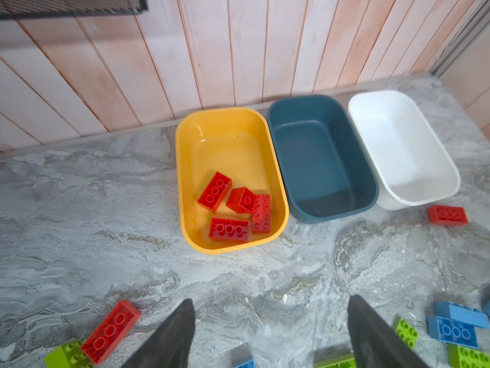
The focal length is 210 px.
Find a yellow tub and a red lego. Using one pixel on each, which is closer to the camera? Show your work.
Yellow tub: pixel (223, 138), depth ≈ 42.9 cm
Red lego: pixel (121, 320), depth ≈ 28.8 cm
Comparison: 28.8 < 42.9
Closer: red lego
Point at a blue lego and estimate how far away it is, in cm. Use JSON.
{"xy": [447, 309], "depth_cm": 32.9}
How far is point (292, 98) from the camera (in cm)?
40.9
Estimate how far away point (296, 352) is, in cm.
30.9
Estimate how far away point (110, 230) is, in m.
0.35
